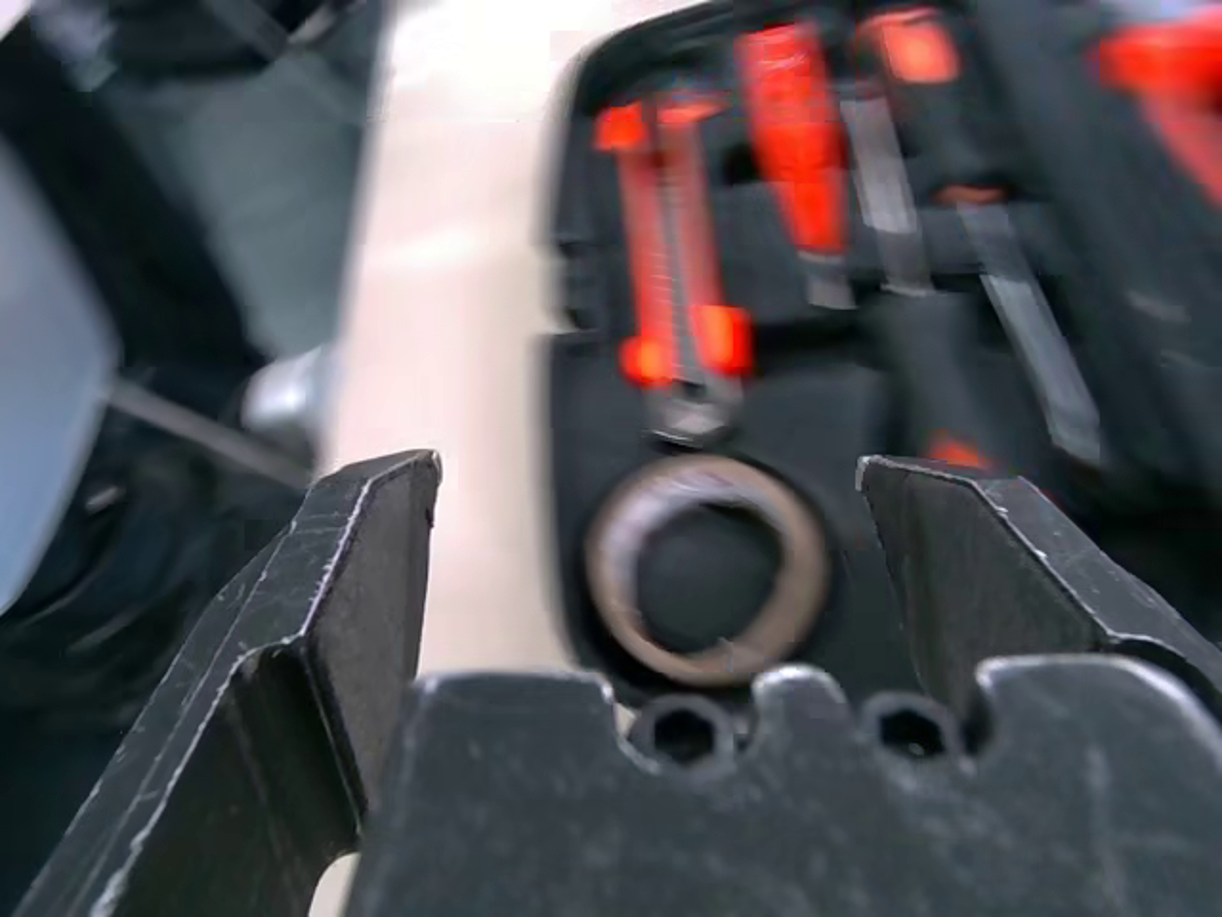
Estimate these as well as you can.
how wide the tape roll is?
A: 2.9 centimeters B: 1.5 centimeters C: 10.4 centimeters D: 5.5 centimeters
D
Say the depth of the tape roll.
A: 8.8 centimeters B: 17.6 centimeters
B
